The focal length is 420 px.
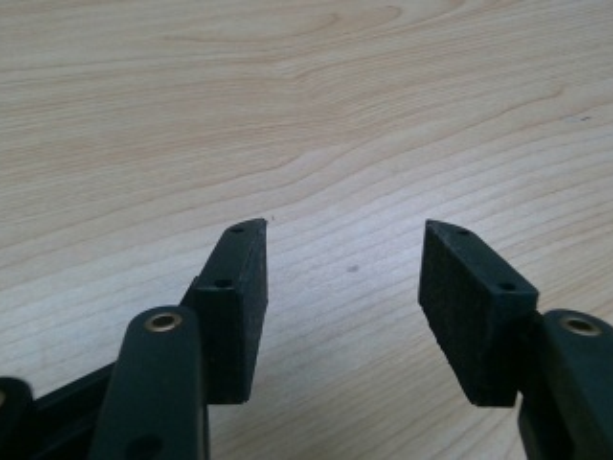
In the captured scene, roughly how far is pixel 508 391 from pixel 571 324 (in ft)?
0.057

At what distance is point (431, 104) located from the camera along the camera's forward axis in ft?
0.681

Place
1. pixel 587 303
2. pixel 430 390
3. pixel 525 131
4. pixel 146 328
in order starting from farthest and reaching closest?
pixel 525 131, pixel 587 303, pixel 430 390, pixel 146 328

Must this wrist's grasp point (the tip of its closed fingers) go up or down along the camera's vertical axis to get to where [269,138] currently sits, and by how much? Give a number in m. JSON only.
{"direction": "up", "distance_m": 0.047}

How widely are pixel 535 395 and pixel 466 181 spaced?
12.8 centimetres

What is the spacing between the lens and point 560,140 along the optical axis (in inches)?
8.06

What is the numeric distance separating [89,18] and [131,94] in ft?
0.206

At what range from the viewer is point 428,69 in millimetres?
223

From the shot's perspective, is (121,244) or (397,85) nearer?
(121,244)

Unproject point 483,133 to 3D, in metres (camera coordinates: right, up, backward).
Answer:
(0.085, 0.047, -0.201)

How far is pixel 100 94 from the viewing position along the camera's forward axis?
0.183 metres

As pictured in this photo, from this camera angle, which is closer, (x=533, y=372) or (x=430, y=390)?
(x=533, y=372)

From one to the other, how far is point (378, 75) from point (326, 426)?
169 millimetres

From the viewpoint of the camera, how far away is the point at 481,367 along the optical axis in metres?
0.075

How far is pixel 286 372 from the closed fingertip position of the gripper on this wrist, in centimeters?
4.3

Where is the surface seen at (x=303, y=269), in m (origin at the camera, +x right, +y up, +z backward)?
(-0.001, -0.014, -0.149)

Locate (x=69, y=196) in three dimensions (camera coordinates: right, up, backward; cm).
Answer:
(-8.8, 1.2, -15.3)

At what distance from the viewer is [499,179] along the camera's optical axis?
186 mm

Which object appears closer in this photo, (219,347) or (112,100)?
(219,347)

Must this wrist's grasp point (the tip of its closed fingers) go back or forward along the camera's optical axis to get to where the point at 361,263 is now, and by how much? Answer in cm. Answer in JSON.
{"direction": "forward", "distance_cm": 4.0}

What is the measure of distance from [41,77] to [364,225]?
0.516ft

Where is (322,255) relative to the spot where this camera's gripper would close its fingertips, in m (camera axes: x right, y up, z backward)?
(-0.003, -0.002, -0.040)

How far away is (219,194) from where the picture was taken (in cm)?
16.2

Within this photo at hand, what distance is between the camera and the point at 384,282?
5.92 inches

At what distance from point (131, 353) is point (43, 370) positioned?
0.267 ft

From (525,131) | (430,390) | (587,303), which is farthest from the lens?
(525,131)

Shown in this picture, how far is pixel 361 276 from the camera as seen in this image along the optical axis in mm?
151
